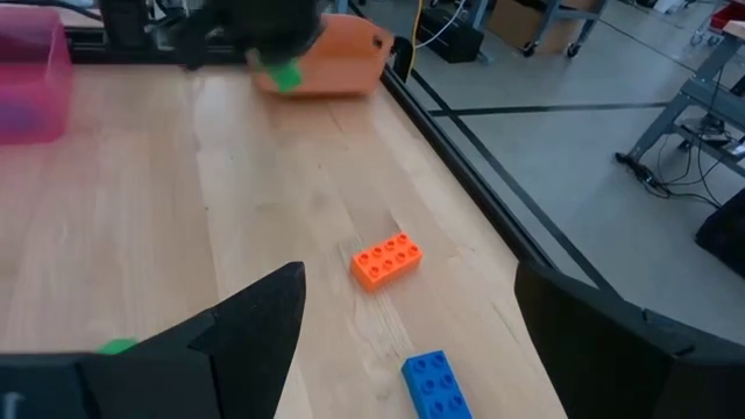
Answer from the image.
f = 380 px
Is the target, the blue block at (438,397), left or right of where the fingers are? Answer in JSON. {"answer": "right"}
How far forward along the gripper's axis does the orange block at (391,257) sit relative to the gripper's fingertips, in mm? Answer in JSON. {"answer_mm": 214}
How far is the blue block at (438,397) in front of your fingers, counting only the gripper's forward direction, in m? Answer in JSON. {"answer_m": 0.107}
